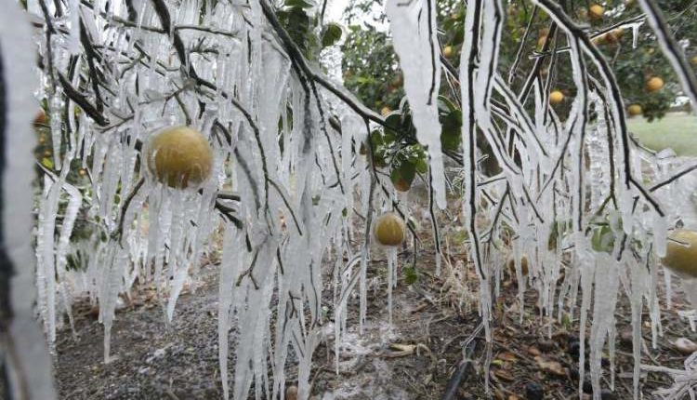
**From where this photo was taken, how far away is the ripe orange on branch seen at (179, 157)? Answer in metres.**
0.522 m.

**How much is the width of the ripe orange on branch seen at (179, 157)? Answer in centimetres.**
Somewhere near 7.9 cm.

